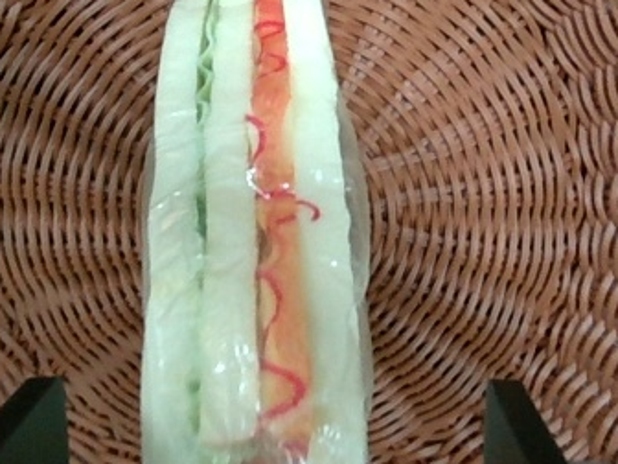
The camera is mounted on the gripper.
### Which side would I find the basket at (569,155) on relative to my fingers, left or right?
A: left B: right
B

### How far in front of the end effector tip, along its axis, is the basket?
A: 0.097 metres B: 0.287 metres C: 0.167 metres
A

### Determine the left-right offset of the sandwich from the fingertips. I need it in m.
0.006 metres left

